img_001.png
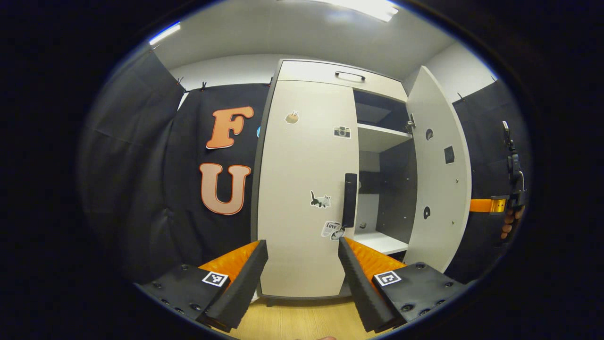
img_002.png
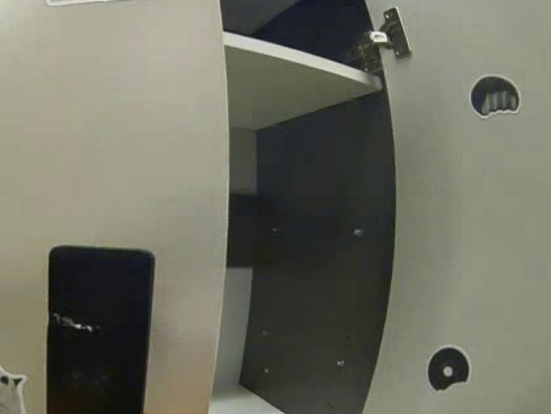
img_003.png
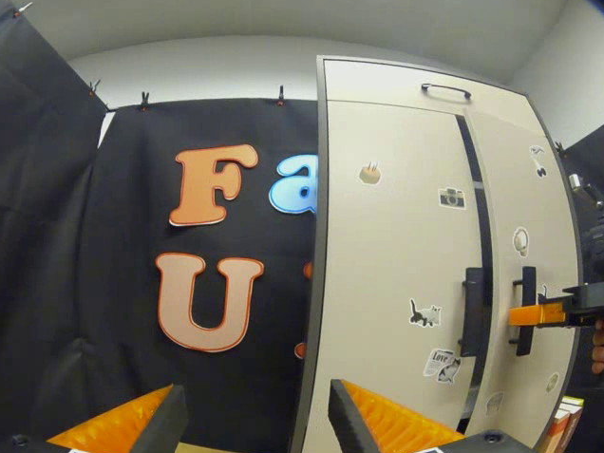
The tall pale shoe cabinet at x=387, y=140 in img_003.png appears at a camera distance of 495 mm.
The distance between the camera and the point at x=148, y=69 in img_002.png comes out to 164 mm.
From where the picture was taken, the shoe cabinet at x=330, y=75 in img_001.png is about 422 mm away.
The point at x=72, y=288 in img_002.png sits 97 mm from the camera.
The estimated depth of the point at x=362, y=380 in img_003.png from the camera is 374 mm.
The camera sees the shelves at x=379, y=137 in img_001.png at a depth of 466 mm.
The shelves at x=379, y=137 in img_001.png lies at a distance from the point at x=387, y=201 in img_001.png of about 317 mm.
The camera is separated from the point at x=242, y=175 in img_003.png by 966 mm.
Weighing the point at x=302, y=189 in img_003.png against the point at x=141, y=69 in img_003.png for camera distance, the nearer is the point at x=302, y=189 in img_003.png.
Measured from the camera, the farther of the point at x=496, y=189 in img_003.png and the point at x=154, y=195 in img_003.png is the point at x=154, y=195 in img_003.png.
